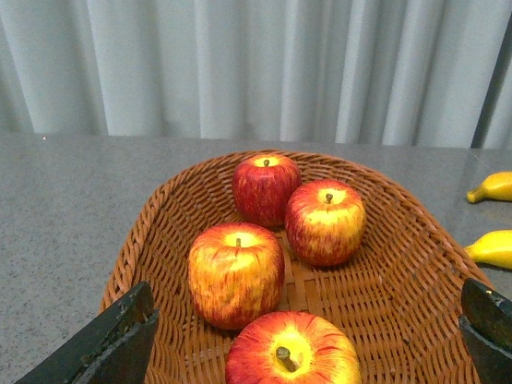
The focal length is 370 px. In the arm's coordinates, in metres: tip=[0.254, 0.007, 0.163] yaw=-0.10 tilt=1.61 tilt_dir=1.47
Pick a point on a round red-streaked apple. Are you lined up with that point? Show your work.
Round red-streaked apple: at (292, 366)
Where the gripper would land if lowered straight down: below the image
Gap right in the image ≈ 0.005 m
Gap up in the image ≈ 0.037 m
Image right, in the arm's axes = (cos(yaw), sin(yaw)) = (cos(-0.10), sin(-0.10)) = (0.995, -0.100)
Image up, in the arm's axes = (-sin(yaw), cos(yaw)) = (0.100, 0.995)
Move = gap right * image right + gap up * image up = 0.005 * (0.995, -0.100) + 0.037 * (0.100, 0.995) = (0.009, 0.036) m
Goal = tip + move = (0.254, 0.007) + (0.009, 0.036) = (0.263, 0.043) m
Distance to move = sqrt(0.009^2 + 0.036^2) = 0.037 m
Lined up (within 0.02 m)? 0.037 >= 0.02, so no
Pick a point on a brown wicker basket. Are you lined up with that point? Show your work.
Brown wicker basket: at (393, 298)
Where the gripper would land if lowered straight down: below the image
Gap right in the image ≈ 0.097 m
Gap up in the image ≈ 0.147 m
Image right, in the arm's axes = (cos(yaw), sin(yaw)) = (cos(-0.10), sin(-0.10)) = (0.995, -0.100)
Image up, in the arm's axes = (-sin(yaw), cos(yaw)) = (0.100, 0.995)
Move = gap right * image right + gap up * image up = 0.097 * (0.995, -0.100) + 0.147 * (0.100, 0.995) = (0.111, 0.137) m
Goal = tip + move = (0.254, 0.007) + (0.111, 0.137) = (0.365, 0.144) m
Distance to move = sqrt(0.111^2 + 0.137^2) = 0.176 m
Lined up (within 0.02 m)? 0.176 >= 0.02, so no
